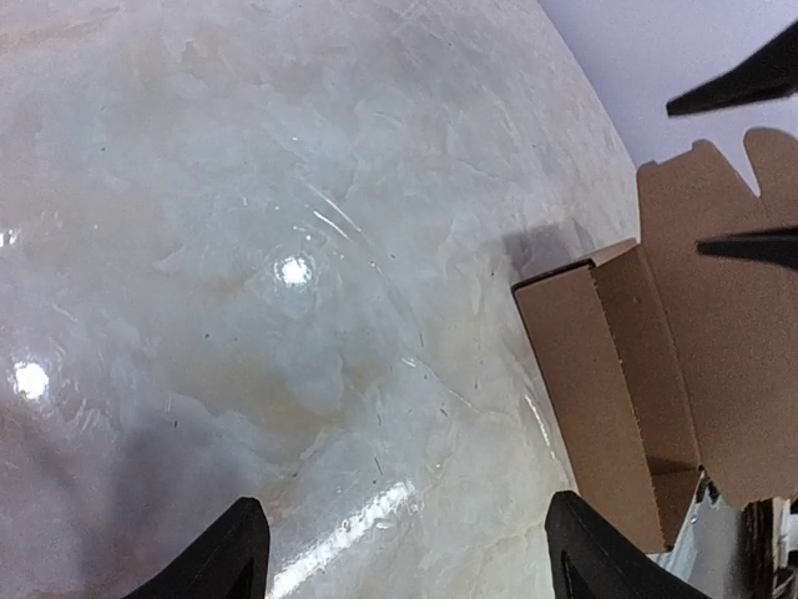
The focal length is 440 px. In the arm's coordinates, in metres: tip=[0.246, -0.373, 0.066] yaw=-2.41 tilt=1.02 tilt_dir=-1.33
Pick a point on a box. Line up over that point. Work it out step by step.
Box: at (666, 343)
Going straight down, the gripper lands at: (306, 505)
Error right in the image ≈ 0.236 m
Error up in the image ≈ 0.081 m
Image right, in the arm's axes = (cos(yaw), sin(yaw)) = (cos(-2.41), sin(-2.41)) = (-0.744, -0.668)
Image up, in the arm's axes = (-sin(yaw), cos(yaw)) = (0.668, -0.744)
Move = error right * image right + error up * image up = 0.236 * (-0.744, -0.668) + 0.081 * (0.668, -0.744) = (-0.121, -0.218) m
Target = tip + move = (0.246, -0.373) + (-0.121, -0.218) = (0.125, -0.591) m
Distance to move = sqrt((-0.121)^2 + (-0.218)^2) = 0.249 m
Lined up to begin with (within 0.02 m)? 0.249 >= 0.02, so no
